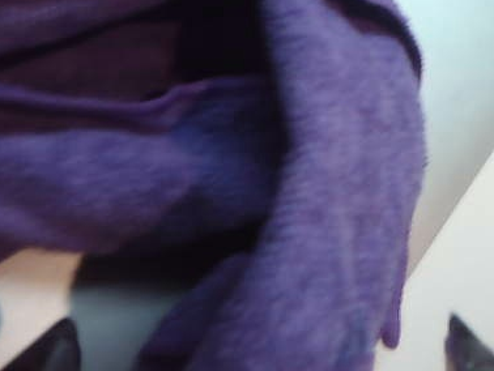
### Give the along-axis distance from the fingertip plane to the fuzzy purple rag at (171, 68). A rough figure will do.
8 cm.

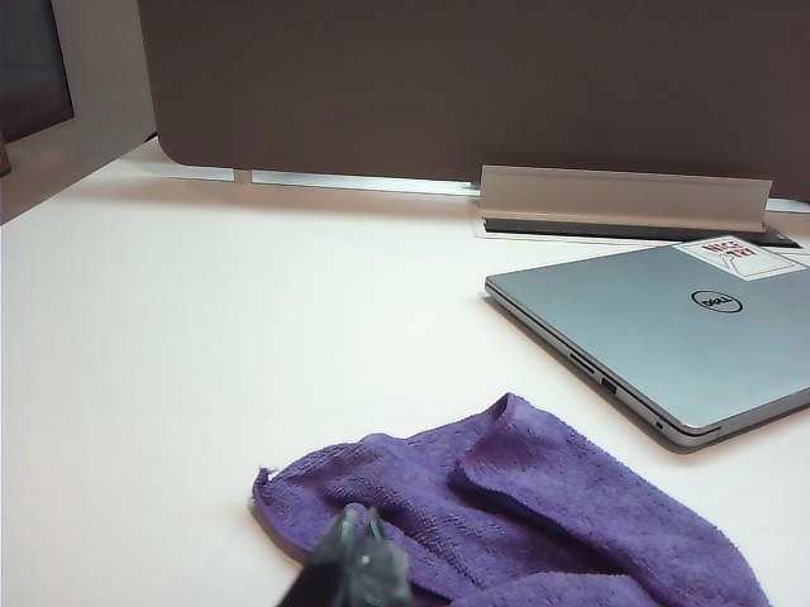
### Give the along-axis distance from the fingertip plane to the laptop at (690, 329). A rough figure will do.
32 cm.

